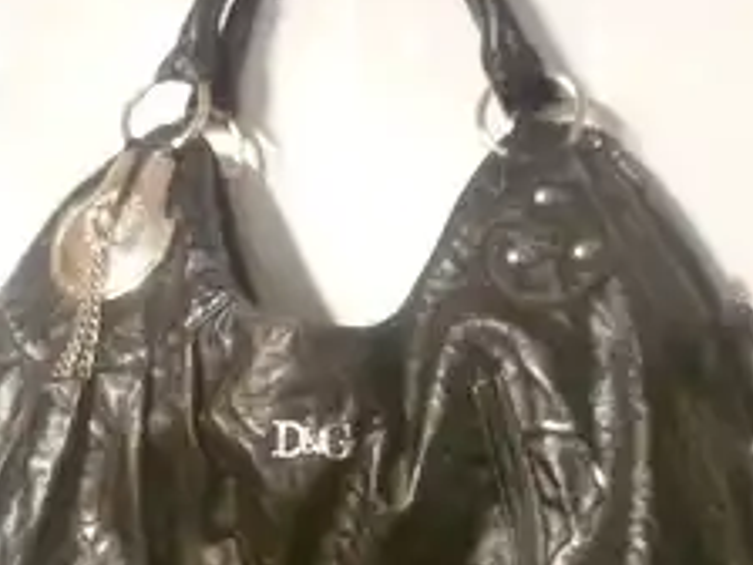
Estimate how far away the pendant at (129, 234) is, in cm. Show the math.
Edges: (116, 163), (116, 299)
Real span ≈ 6.7 cm
Span in pixels = 299 − 163 = 136 px
Focal length ≈ 1360 px
Depth = focal length × real span / span in pixels = 1360 × 6.7 / 136 = 67.0 cm
